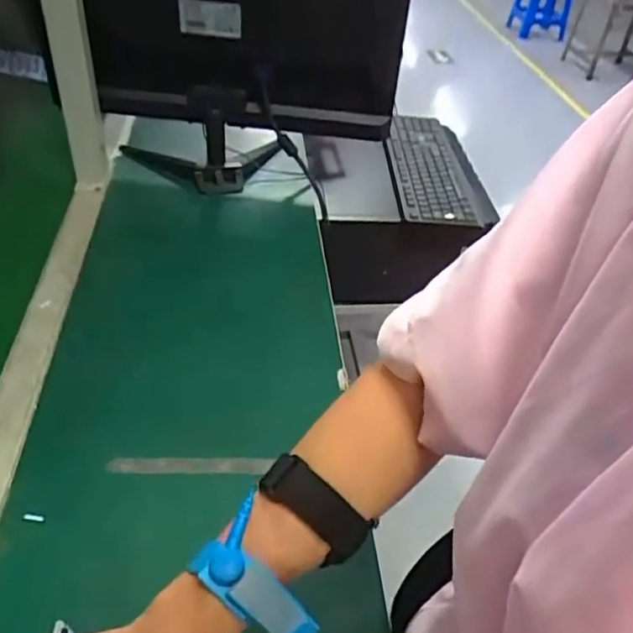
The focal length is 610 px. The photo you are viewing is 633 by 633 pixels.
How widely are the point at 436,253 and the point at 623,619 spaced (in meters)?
0.985

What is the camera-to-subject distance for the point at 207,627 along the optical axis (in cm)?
27.8

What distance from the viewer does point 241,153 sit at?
944 mm

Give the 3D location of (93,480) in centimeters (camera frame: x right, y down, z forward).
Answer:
(-19.0, 14.0, 52.2)

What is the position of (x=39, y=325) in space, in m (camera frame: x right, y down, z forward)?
(-0.294, 0.009, 0.650)

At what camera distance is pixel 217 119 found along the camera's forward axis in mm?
894

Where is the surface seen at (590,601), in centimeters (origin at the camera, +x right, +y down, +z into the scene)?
(7.8, 8.1, 17.3)

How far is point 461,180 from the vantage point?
117.9 cm

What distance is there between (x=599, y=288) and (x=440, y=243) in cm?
89.8

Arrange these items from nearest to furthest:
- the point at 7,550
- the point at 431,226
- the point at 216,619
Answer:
the point at 216,619
the point at 7,550
the point at 431,226

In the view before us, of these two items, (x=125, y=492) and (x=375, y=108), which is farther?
(x=375, y=108)

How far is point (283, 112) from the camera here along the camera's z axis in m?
0.899

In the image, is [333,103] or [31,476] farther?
[333,103]

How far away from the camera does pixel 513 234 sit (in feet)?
0.902

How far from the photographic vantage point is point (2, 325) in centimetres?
69.7

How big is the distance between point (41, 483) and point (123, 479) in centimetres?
6.5

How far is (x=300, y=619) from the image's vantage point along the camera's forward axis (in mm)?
271

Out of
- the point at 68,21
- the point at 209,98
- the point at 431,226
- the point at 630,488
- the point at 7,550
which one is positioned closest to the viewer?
the point at 630,488

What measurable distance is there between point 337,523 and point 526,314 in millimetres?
142

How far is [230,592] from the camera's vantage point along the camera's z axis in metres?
0.278

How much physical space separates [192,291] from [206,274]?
0.034 metres

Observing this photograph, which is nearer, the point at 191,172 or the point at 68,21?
the point at 68,21
